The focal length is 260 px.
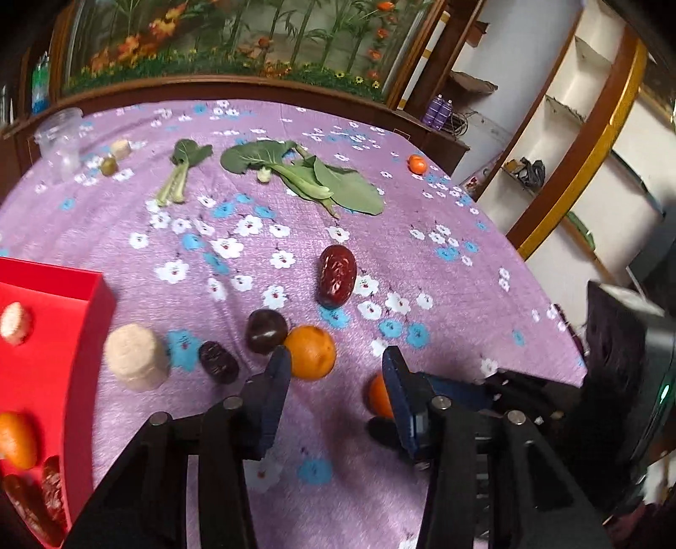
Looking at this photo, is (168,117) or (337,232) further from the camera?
(168,117)

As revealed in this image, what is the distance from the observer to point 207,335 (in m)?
0.148

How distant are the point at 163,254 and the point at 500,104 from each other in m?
1.876

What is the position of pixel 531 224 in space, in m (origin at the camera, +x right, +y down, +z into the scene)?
(0.983, -0.307, 1.020)

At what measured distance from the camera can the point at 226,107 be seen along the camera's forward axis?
40.1 cm

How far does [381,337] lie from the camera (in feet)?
0.635

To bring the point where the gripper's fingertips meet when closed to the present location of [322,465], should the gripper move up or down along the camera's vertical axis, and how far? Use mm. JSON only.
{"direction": "down", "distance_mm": 67}

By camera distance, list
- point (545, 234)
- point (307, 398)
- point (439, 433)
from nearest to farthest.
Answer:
point (439, 433) → point (307, 398) → point (545, 234)

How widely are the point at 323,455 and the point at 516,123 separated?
5.912ft

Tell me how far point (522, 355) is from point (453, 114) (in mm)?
1610

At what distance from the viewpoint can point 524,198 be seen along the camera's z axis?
1.056 m

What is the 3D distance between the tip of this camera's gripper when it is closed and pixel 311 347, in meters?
0.017

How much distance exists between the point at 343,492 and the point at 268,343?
100mm

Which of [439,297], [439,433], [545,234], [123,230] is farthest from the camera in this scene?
[545,234]

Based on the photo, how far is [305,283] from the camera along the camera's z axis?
200 millimetres

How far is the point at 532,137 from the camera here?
89.4cm

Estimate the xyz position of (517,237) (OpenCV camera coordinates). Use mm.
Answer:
(946, -245, 1107)

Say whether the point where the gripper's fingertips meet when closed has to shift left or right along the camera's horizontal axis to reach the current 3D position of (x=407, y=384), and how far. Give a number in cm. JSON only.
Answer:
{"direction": "right", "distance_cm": 2.6}

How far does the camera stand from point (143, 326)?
0.435ft

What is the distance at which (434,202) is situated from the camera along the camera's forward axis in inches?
15.91

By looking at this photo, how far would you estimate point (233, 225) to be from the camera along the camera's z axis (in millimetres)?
210

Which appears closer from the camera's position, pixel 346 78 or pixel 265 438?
pixel 265 438

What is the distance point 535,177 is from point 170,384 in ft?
4.957

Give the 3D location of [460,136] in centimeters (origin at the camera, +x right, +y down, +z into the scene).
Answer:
(82.9, -99.8, 140.0)

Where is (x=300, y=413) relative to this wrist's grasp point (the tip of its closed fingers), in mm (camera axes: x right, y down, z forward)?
(-21, 40, 7)

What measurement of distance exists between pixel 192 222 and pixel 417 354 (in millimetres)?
218

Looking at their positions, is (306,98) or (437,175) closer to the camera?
(437,175)
